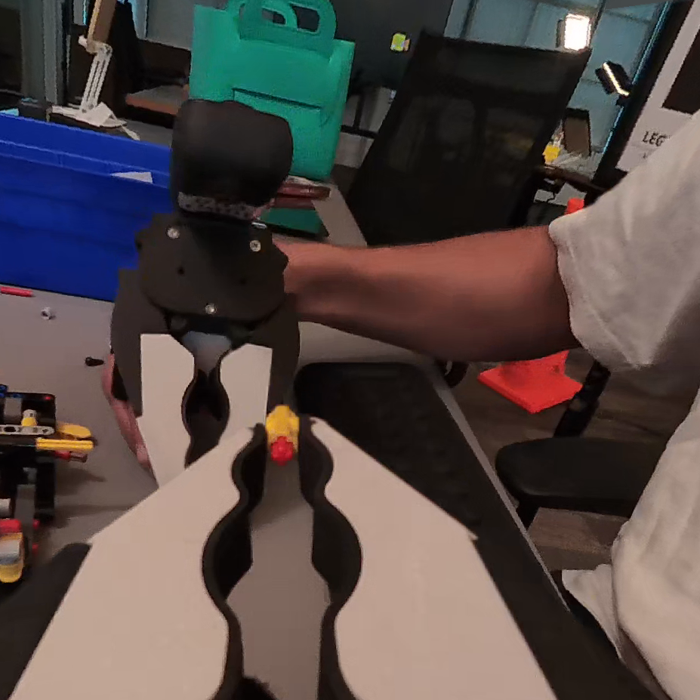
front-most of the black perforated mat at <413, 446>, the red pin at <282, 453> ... The red pin.
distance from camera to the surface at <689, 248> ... 39 cm.
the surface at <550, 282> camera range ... 44 cm.
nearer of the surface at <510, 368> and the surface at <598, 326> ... The surface at <598, 326>.
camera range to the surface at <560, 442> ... 51 cm.
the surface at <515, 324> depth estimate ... 44 cm.
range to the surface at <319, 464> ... 12 cm.
